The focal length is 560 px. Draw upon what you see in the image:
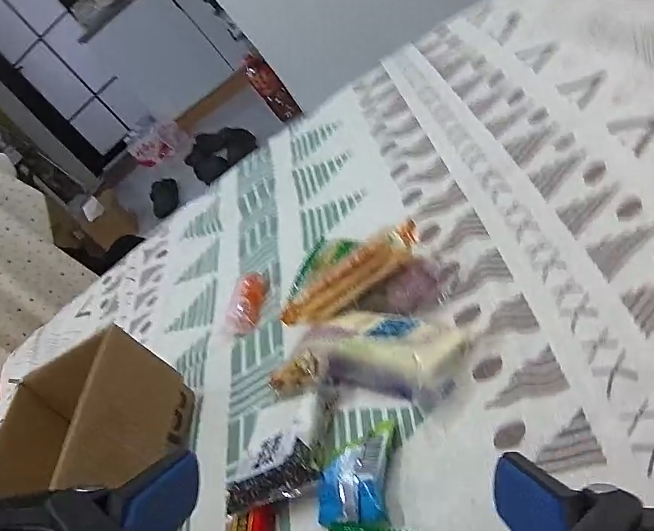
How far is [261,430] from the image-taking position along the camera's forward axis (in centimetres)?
33.0

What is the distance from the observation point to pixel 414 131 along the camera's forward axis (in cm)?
51.2

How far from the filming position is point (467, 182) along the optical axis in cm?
41.3

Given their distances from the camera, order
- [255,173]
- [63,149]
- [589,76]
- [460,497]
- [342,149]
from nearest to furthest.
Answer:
1. [460,497]
2. [589,76]
3. [342,149]
4. [255,173]
5. [63,149]

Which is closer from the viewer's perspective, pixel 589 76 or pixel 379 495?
pixel 379 495

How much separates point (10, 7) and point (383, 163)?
328.5 centimetres

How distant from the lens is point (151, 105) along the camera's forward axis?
280.2 cm

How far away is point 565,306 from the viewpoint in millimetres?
287

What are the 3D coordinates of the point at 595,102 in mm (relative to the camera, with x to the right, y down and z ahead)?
(200, -127, 376)

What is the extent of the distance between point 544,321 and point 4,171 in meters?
1.178

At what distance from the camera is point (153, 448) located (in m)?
0.368

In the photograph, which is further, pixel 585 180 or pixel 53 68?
pixel 53 68

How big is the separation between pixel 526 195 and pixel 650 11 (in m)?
0.196

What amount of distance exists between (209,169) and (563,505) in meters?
2.070

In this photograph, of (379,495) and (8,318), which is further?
(8,318)

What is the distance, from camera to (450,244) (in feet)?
1.247

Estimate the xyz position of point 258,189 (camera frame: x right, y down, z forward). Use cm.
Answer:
(-7.9, -8.8, 64.0)

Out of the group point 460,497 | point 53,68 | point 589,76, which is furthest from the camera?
point 53,68

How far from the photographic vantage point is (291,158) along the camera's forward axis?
2.099 feet

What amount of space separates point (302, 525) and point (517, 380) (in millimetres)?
143

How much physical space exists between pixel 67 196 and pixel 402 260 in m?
3.389

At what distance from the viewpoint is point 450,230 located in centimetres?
38.9

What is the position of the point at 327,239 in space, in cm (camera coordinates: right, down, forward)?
(0.1, -2.3, 48.0)
